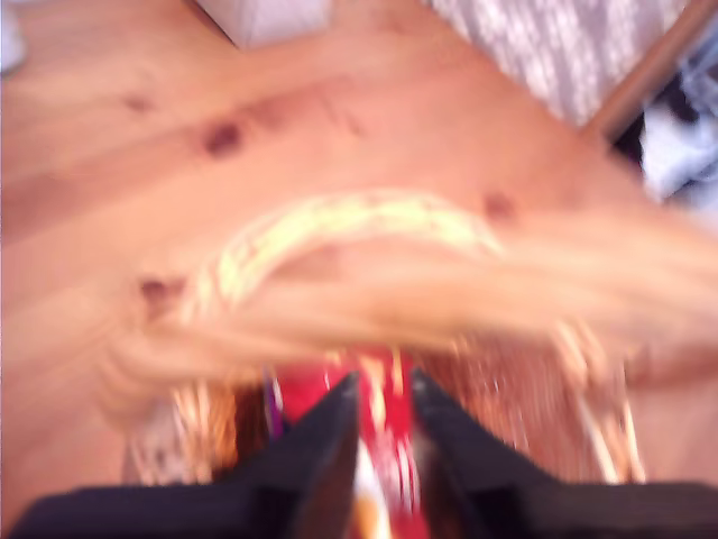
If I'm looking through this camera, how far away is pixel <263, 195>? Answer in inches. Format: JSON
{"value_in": 14.8}

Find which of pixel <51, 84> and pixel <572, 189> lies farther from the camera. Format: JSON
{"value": "pixel <572, 189>"}

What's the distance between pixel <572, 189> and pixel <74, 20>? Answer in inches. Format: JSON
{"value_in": 17.8}

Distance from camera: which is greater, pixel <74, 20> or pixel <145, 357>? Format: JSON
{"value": "pixel <74, 20>"}

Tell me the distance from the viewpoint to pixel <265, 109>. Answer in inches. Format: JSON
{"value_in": 16.7}

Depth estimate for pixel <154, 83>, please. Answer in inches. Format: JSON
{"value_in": 16.2}

